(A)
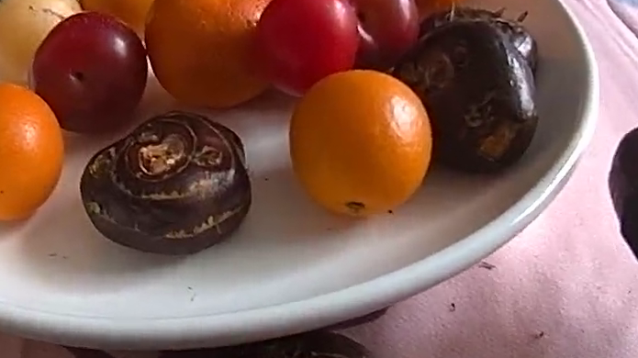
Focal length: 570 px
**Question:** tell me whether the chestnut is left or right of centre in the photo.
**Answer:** Left.

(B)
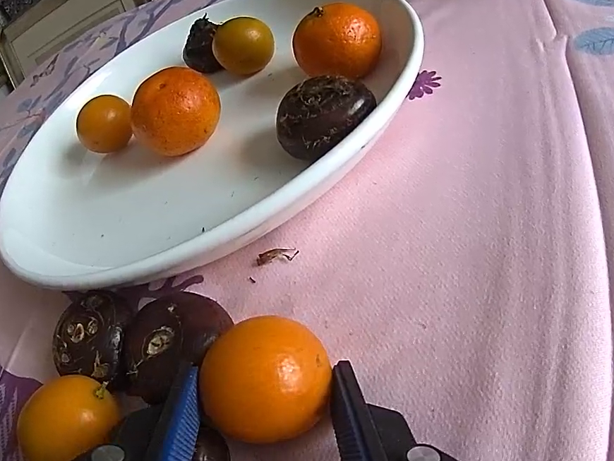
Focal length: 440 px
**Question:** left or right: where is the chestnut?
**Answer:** Left.

